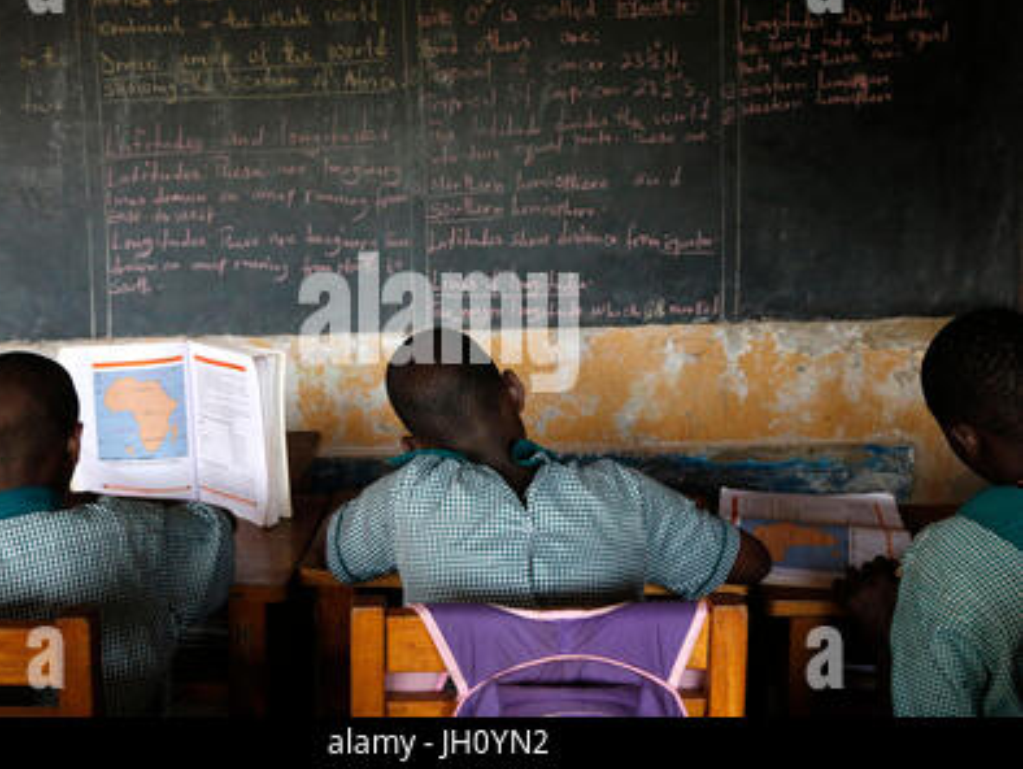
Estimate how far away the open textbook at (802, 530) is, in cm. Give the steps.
Edges: (720, 514), (903, 521)
Actual size ≈ 38.2 cm
Size in the image = sqrt((903 - 720)^2 + (521 - 514)^2) = 183 px
Focal length ≈ 1030 px
Depth = focal length * actual size / size in the image = 1030 * 38.2 / 183 = 215.0 cm
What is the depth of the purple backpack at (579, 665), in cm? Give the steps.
Edges: (415, 613), (707, 613)
Actual size ≈ 35.1 cm
Size in the image = 707 - 415 = 292 px
Depth = focal length * actual size / size in the image = 1030 * 35.1 / 292 = 123.8 cm
